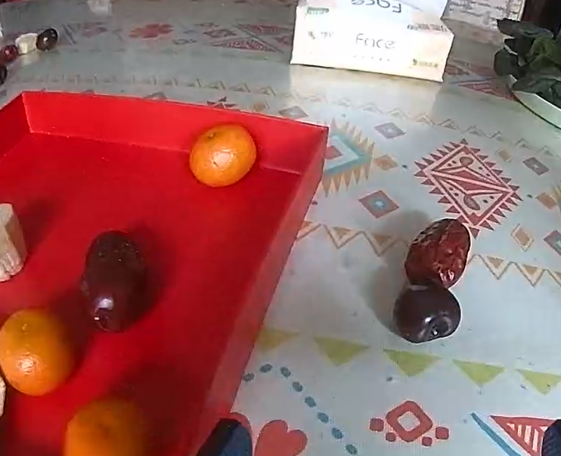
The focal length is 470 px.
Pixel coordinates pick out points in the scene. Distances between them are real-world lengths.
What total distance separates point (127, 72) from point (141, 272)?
27.8 centimetres

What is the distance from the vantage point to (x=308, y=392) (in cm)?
17.5

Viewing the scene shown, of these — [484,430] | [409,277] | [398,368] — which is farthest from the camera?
[409,277]

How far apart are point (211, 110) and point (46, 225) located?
4.50 inches

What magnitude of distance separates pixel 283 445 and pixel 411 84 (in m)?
0.339

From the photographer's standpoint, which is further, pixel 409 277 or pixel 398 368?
pixel 409 277

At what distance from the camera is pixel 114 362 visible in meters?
0.180

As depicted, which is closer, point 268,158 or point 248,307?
point 248,307

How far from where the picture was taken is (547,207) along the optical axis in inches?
10.75

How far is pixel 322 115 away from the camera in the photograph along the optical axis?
0.340 metres

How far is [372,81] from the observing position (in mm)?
394

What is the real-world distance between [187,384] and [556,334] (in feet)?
0.572

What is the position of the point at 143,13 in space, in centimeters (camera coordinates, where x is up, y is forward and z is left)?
(28.2, 55.2, 19.4)

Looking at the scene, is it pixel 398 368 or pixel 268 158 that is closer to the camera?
pixel 398 368

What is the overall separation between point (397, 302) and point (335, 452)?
0.227ft

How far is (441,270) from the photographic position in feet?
0.641

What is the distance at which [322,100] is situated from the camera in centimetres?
35.8

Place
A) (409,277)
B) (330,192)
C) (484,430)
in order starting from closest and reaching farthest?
(484,430), (409,277), (330,192)

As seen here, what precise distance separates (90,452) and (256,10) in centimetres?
54.4

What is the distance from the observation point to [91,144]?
0.300m

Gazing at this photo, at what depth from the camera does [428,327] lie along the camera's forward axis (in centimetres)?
18.0

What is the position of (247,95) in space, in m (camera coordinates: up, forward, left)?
(0.105, 0.361, 0.029)

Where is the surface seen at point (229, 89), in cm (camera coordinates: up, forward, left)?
(11.2, 36.8, 4.5)
